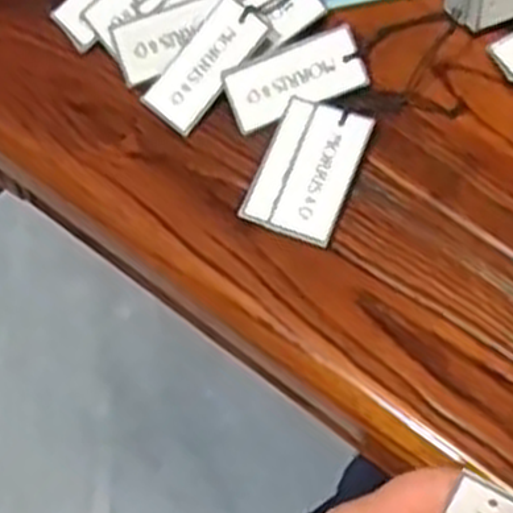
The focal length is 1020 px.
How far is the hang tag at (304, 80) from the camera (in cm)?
42.7
